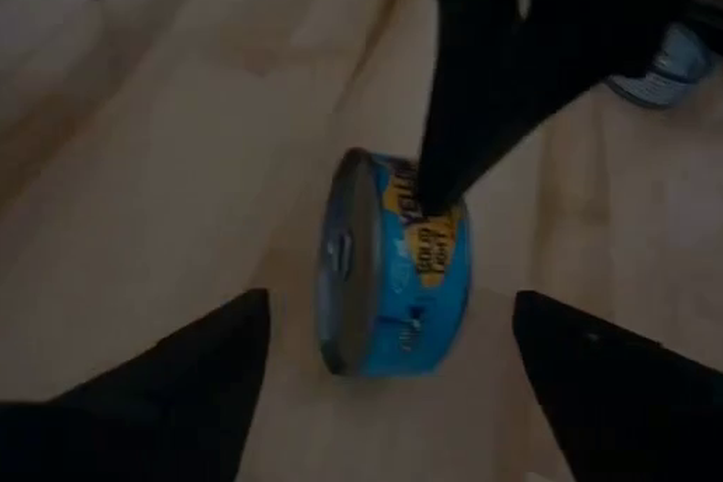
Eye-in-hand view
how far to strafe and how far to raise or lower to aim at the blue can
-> 0.0 centimetres to the left / 0.2 centimetres up
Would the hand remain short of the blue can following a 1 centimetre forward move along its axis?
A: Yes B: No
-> A
